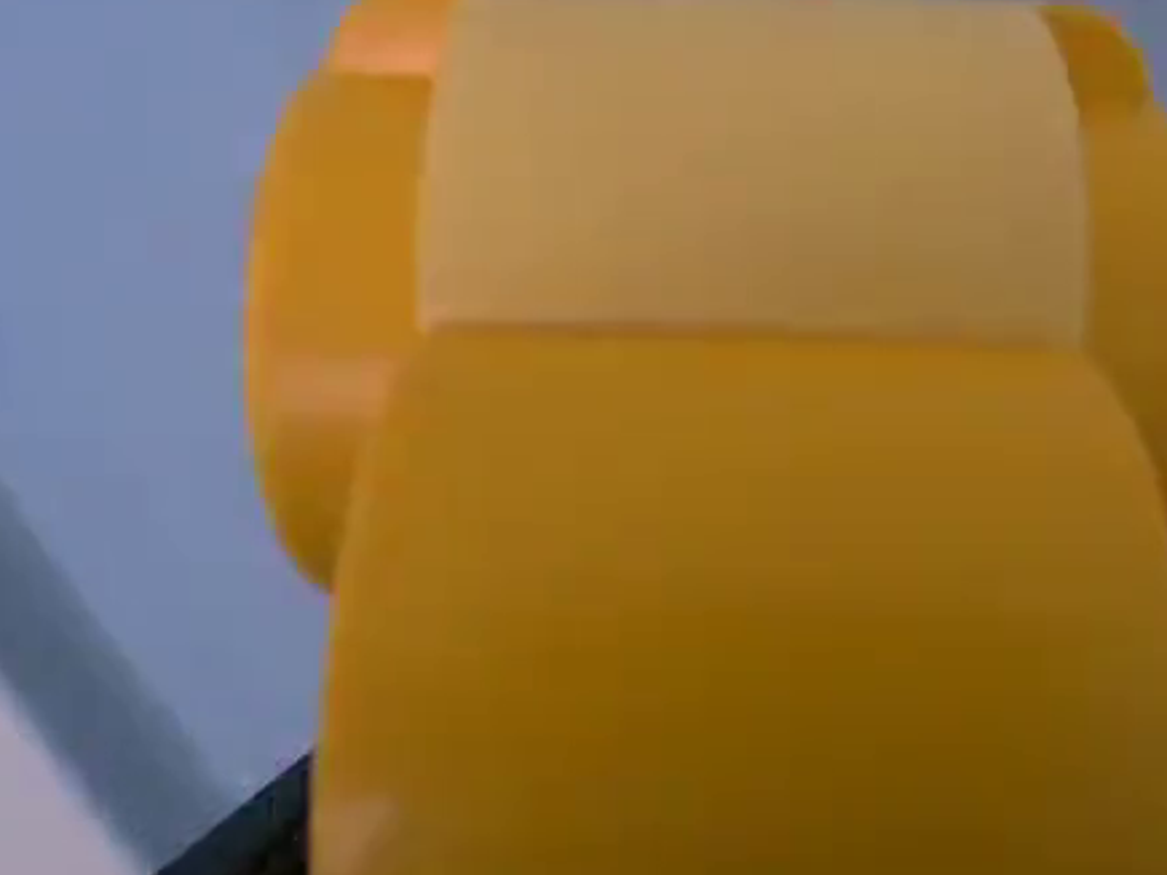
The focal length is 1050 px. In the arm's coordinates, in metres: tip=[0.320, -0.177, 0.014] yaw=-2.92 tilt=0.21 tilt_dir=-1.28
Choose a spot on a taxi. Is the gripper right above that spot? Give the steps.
Taxi: pixel (758, 686)
Spot straight below the gripper: (719, 579)
Gap right in the image ≈ 0.002 m
Gap up in the image ≈ 0.028 m (measured parallel to the ground, though from here the point appears below the landing spot)
Image right, in the arm's axes = (cos(yaw), sin(yaw)) = (cos(-2.92), sin(-2.92)) = (-0.976, -0.220)
Image up, in the arm's axes = (-sin(yaw), cos(yaw)) = (0.220, -0.976)
Move = gap right · image right + gap up · image up = 0.002 · (-0.976, -0.220) + 0.028 · (0.220, -0.976) = (0.004, -0.028) m
Target = tip + move = (0.320, -0.177) + (0.004, -0.028) = (0.324, -0.205) m
Length of the move = √(0.004² + (-0.028)²) = 0.028 m
Lined up (within 0.02 m)? 0.028 ≥ 0.02, so no
